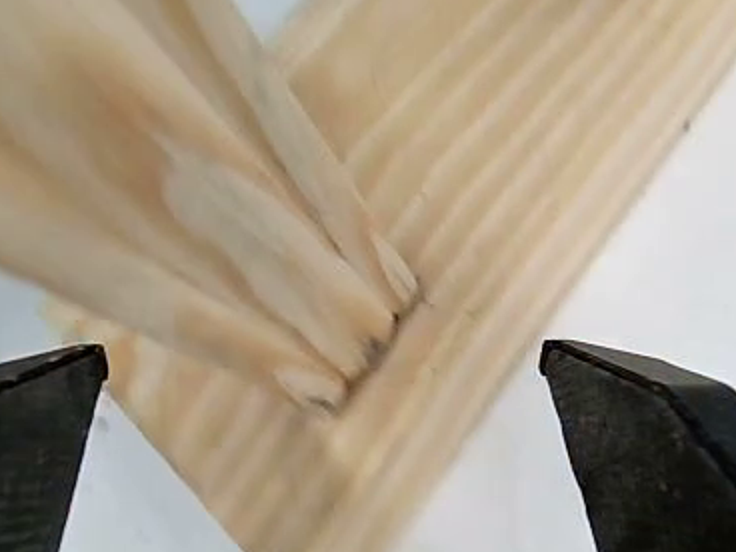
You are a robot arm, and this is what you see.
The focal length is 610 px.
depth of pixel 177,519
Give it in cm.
Depth: 16.7 cm.

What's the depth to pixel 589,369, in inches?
Around 3.5 in.

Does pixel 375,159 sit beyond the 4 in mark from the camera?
yep

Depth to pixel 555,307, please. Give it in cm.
Maybe 16.0 cm.

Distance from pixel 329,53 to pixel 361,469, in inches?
Approximately 6.4 in.

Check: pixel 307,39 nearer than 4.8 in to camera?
nope

